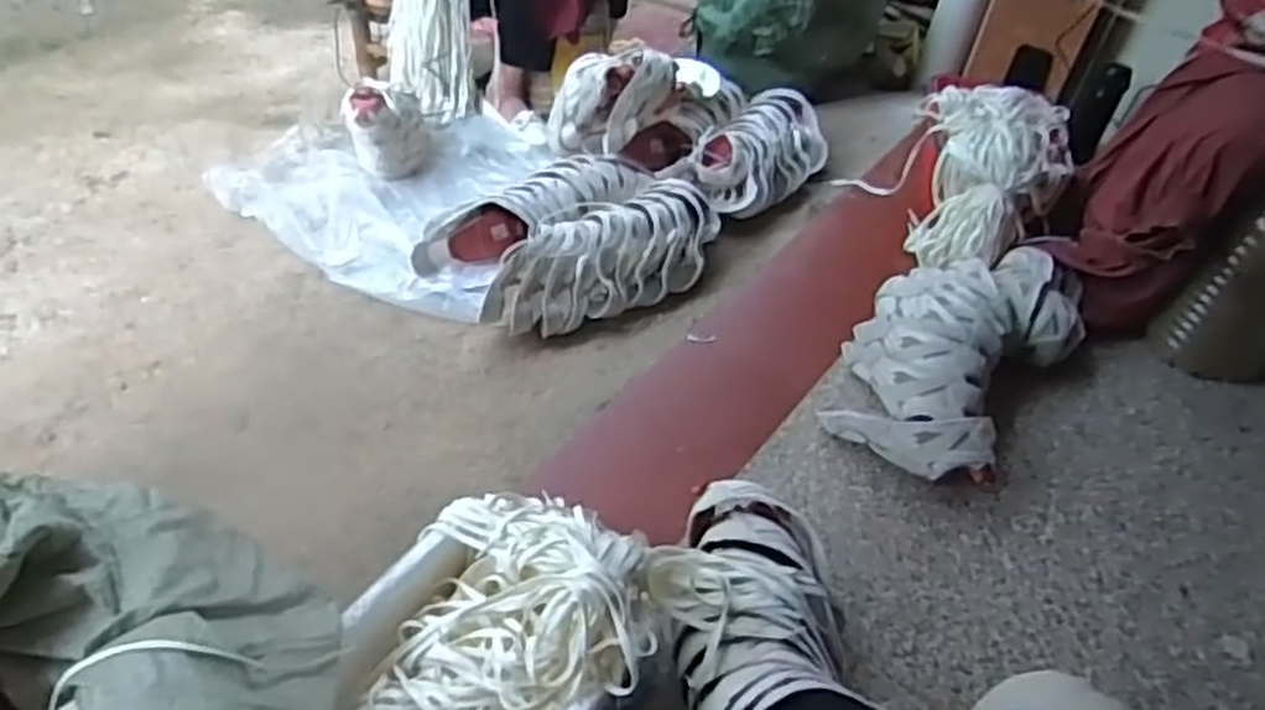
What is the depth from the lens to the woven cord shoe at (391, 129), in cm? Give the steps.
Edge pixels: (385, 82), (386, 180)
Physical size across the line of sight: about 20.2 cm
Size in the image = sqrt((386 - 385)^2 + (180 - 82)^2) = 98 px
Focal length: about 870 px
Distance from the camera = focal length * physical size / size in the image = 870 * 20.2 / 98 = 179.3 cm
